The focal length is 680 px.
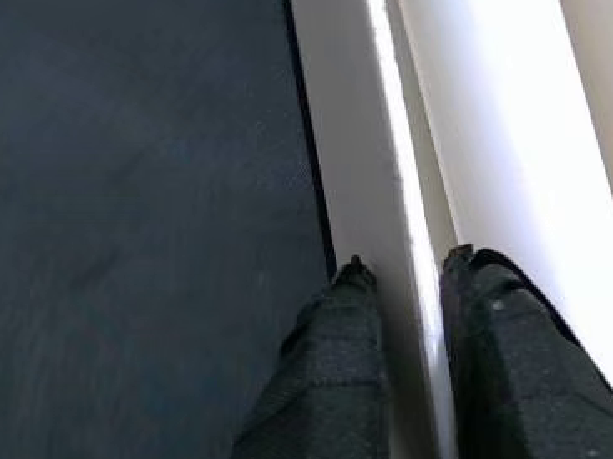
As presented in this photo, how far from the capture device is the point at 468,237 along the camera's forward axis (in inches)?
4.34

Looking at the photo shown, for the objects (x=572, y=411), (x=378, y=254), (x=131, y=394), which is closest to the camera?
(x=572, y=411)

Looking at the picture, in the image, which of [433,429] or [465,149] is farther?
[465,149]

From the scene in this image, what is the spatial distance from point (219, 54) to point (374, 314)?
0.339 feet

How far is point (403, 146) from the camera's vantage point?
0.307ft

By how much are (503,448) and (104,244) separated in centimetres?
10.3

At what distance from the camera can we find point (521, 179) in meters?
0.106

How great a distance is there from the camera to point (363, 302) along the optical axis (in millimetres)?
87

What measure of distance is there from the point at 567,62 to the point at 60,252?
106 mm

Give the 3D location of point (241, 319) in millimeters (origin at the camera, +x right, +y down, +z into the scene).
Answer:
(-14, 19, 145)

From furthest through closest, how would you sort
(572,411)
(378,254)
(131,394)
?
1. (131,394)
2. (378,254)
3. (572,411)

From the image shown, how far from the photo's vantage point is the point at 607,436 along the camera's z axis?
63 mm

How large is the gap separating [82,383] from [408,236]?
0.256 ft

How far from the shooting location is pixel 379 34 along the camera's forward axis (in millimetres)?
99

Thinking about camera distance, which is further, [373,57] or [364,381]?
[373,57]

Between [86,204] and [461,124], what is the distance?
0.269 ft

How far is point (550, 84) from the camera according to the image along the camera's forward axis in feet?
0.376

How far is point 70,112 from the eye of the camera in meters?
0.155

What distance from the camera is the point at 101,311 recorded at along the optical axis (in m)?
0.141

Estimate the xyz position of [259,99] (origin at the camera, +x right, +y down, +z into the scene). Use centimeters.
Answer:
(-1.1, -3.1, 16.5)

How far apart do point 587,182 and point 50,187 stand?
0.108 metres

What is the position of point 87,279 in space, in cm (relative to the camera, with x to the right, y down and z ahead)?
(-4.5, 1.0, 14.3)

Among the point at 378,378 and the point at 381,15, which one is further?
the point at 381,15
